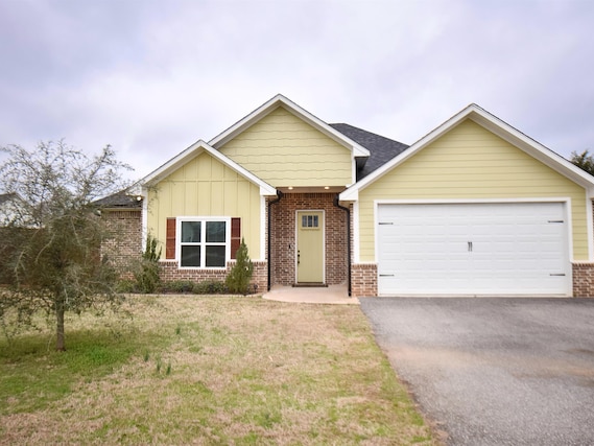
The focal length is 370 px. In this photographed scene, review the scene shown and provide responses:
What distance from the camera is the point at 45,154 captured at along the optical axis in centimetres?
503

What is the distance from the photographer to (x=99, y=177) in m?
5.25

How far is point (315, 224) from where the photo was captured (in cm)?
1300

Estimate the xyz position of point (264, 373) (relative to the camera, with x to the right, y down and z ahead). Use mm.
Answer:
(-398, 1853, 4546)

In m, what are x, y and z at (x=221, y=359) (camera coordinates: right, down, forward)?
(-1.03, 1.87, 5.06)

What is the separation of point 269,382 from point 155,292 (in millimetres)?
7693

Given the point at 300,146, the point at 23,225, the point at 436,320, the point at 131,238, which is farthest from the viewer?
the point at 300,146

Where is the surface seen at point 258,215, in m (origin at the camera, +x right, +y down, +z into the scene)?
(-1.20, -0.23, 11.44)

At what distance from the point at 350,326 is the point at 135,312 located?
4727mm

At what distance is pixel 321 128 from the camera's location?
12.3m

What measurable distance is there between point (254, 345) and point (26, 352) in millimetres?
3267

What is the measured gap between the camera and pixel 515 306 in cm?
875

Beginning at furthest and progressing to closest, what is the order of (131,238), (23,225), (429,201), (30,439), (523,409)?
(429,201) > (131,238) > (23,225) > (523,409) > (30,439)

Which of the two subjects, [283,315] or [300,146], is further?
[300,146]

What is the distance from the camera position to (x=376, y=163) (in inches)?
540

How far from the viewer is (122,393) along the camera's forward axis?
12.9ft

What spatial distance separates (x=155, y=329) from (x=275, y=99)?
8.38 meters

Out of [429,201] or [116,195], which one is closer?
[116,195]

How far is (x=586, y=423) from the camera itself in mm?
3352

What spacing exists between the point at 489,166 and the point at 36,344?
10865 mm

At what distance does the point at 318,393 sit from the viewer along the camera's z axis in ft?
13.0

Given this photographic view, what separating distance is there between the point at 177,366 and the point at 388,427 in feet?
9.28
